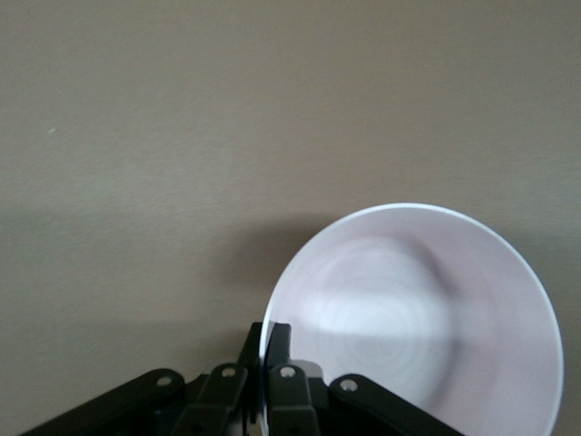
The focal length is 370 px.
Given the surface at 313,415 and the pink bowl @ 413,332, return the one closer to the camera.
The surface at 313,415.
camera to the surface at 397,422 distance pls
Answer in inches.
3.7 inches.
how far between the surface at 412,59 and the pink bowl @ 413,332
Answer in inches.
5.3 inches.
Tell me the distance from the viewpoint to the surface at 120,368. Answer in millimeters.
180 millimeters.
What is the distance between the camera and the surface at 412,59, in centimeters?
18.4 centimeters.
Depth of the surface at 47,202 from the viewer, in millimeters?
181 millimeters.
